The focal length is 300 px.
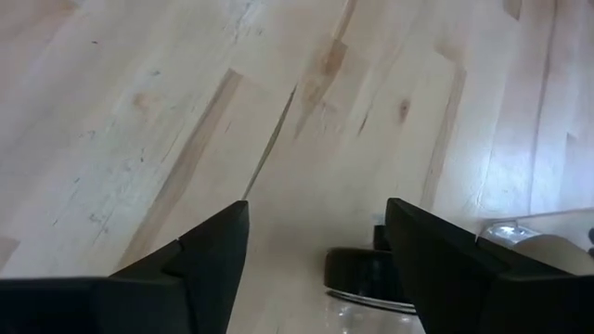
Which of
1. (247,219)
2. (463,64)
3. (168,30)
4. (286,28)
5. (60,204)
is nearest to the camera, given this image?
(247,219)

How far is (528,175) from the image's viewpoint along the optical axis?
266 millimetres

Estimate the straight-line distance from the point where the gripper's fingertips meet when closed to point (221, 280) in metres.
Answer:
0.04

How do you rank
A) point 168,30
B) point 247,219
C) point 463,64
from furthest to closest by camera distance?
point 463,64 → point 168,30 → point 247,219

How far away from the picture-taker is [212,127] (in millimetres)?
182

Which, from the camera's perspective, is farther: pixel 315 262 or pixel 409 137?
pixel 409 137

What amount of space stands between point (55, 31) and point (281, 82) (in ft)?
0.42

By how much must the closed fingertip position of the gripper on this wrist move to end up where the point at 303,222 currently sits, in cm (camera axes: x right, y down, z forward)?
(-0.6, 1.8, 8.1)

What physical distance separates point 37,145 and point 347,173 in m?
0.18

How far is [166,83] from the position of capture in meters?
0.18

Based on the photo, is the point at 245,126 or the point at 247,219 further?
the point at 245,126

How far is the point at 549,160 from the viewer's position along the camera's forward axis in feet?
0.92

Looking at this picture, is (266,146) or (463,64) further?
(463,64)

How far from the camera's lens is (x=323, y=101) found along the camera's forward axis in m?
0.21

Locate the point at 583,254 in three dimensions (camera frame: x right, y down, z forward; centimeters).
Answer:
(17.6, 5.6, 18.3)

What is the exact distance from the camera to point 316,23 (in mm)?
221

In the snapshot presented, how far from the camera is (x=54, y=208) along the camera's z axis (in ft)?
0.49

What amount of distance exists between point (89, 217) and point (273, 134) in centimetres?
11.0

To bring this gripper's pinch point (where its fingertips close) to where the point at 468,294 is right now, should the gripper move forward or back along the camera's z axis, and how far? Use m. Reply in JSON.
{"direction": "back", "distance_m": 0.045}

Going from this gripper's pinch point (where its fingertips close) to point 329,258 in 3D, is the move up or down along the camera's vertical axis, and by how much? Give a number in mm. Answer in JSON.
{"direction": "down", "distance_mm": 39}

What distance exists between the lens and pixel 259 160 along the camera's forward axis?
0.617 feet

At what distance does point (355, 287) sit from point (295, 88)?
0.13m

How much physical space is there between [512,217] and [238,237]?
0.841 feet

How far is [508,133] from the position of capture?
267mm

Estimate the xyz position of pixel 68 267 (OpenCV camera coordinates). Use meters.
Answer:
(-0.111, 0.051, 0.146)

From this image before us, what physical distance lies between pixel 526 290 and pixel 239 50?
191 millimetres

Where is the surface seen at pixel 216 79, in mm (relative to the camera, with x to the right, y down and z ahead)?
(-49, -53, 188)
